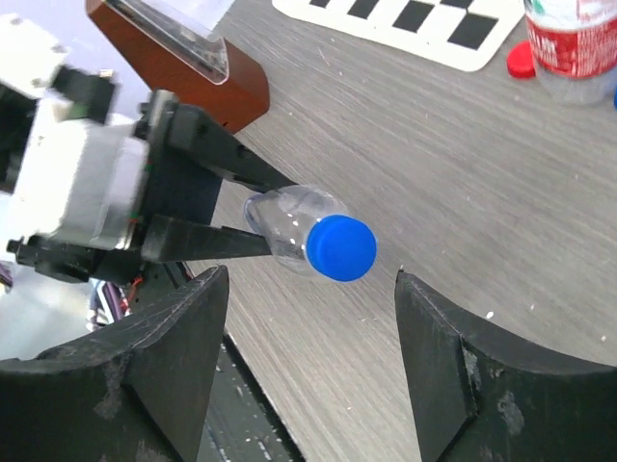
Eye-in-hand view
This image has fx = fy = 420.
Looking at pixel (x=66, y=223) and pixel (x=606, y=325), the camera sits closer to pixel (x=66, y=223).
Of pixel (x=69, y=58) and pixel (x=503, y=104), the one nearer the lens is pixel (x=503, y=104).
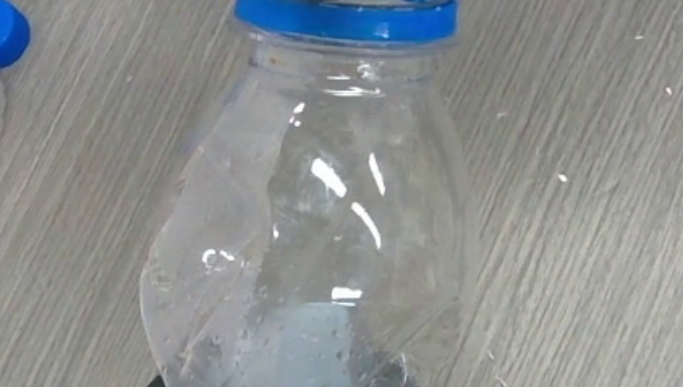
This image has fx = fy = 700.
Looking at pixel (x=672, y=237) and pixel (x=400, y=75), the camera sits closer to pixel (x=400, y=75).
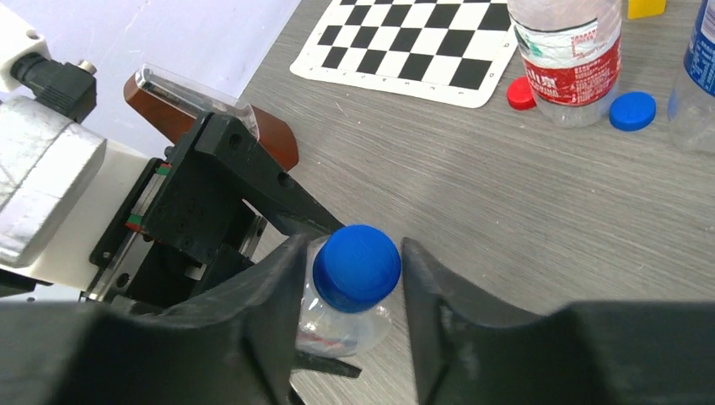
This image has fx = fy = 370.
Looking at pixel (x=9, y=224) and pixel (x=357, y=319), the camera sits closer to pixel (x=9, y=224).
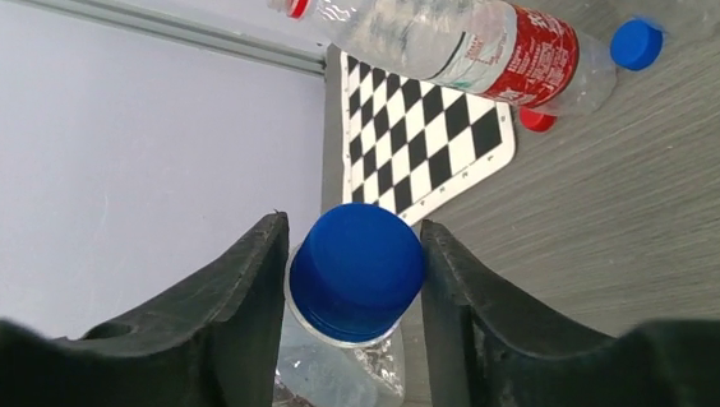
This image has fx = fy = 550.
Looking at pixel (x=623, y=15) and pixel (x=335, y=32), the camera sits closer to pixel (x=335, y=32).
